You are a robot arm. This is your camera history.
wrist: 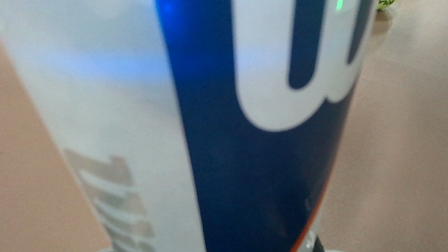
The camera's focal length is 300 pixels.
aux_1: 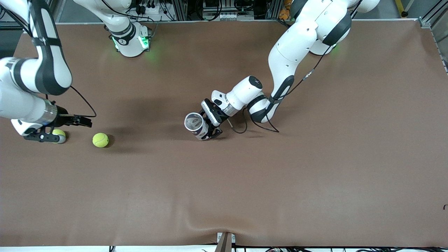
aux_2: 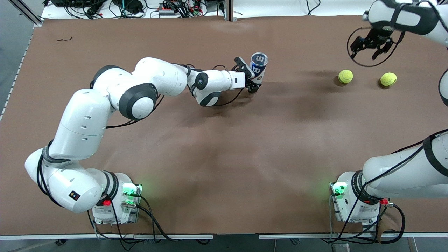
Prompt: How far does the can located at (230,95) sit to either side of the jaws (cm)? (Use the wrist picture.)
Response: 0.7 cm to the right

